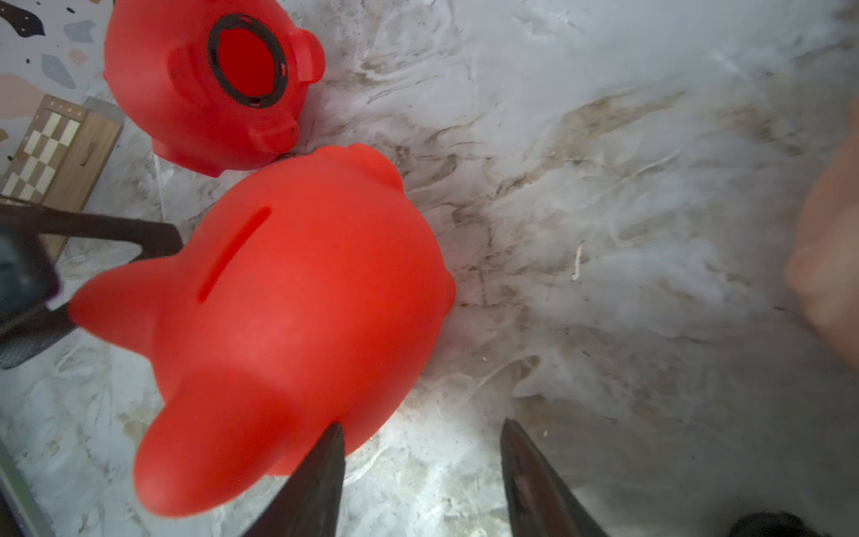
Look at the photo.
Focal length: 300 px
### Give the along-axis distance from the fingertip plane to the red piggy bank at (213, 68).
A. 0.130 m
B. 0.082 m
A.

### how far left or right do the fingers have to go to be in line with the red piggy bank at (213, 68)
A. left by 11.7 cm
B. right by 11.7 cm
A.

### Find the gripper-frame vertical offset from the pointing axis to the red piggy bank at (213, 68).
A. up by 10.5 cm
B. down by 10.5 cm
A.

